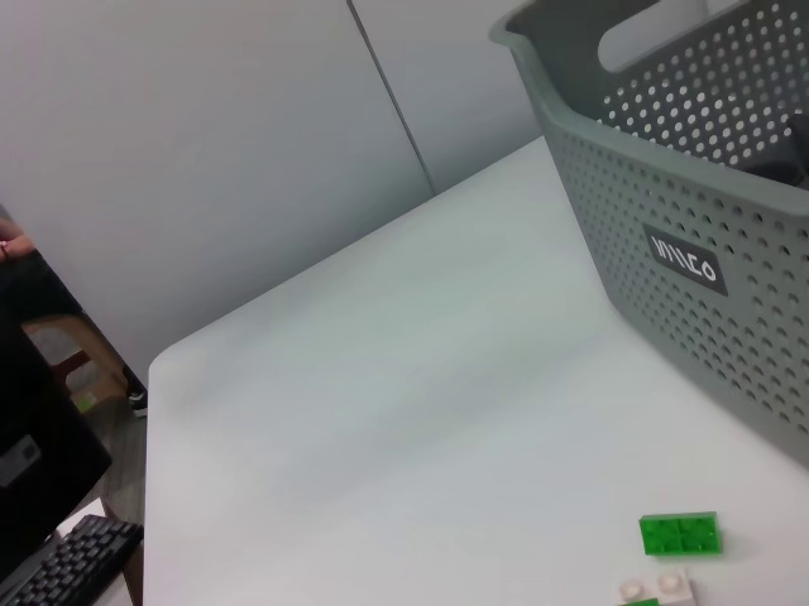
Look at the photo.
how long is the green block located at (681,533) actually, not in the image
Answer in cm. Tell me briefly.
Lengthwise, the green block located at (681,533) comes in at around 3 centimetres.
